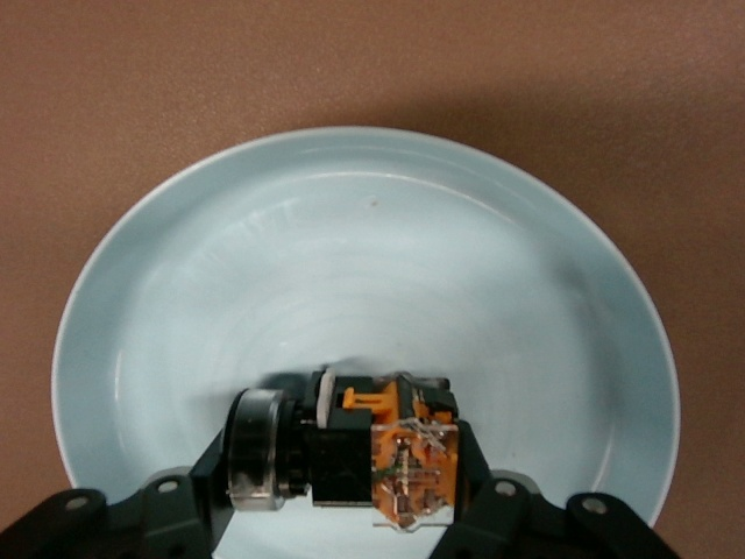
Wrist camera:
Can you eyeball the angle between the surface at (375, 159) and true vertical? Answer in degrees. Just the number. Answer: 54
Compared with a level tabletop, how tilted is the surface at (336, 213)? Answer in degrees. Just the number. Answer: 4
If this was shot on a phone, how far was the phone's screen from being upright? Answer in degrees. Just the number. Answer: 74
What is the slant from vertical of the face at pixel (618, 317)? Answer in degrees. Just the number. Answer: 50
